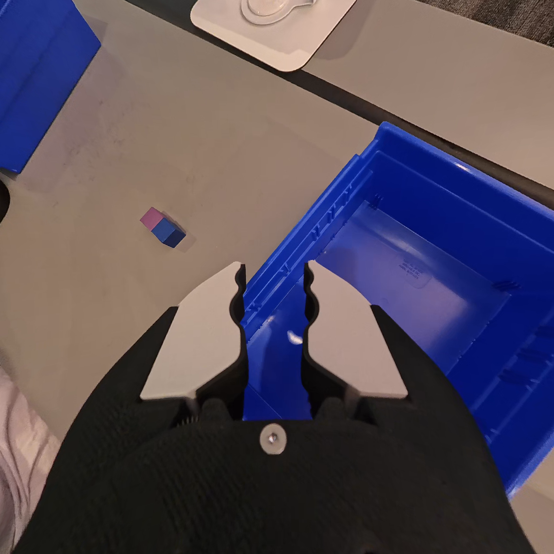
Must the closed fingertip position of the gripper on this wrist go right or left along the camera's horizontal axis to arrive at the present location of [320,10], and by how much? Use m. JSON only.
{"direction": "right", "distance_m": 0.063}

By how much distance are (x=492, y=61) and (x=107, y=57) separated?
0.573m

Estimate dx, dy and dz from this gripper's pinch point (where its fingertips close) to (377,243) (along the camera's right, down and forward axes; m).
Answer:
(0.119, -0.033, 0.127)

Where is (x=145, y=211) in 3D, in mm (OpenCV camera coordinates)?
(-191, -95, 338)

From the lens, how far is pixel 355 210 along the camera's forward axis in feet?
0.919

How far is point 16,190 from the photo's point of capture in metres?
0.387

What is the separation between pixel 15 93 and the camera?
340 millimetres

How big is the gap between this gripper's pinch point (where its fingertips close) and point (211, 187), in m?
0.234

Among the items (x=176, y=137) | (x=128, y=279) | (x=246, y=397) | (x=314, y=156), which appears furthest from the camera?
(x=176, y=137)

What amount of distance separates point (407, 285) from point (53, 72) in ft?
1.990

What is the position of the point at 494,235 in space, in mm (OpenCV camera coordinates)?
(187, -36, 200)

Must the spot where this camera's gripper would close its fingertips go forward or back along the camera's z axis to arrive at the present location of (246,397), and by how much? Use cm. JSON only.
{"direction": "forward", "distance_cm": 11.4}

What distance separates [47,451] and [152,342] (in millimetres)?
481

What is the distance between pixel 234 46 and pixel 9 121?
35.7cm

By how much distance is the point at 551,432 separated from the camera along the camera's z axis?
0.142 m

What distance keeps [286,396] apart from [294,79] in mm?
421

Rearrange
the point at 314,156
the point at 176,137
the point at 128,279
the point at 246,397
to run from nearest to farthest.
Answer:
the point at 246,397, the point at 314,156, the point at 128,279, the point at 176,137

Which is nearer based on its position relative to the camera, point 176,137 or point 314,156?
point 314,156

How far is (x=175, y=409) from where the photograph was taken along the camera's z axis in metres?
0.060

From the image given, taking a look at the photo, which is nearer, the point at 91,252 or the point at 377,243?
the point at 377,243

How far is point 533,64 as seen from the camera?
276mm

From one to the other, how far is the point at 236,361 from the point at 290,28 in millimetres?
469

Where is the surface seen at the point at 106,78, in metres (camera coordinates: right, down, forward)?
(-0.285, -0.333, 0.389)

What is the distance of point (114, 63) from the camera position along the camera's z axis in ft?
1.282

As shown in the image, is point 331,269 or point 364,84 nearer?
point 331,269

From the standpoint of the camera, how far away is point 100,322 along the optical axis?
1.063ft

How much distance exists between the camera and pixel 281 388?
269 mm
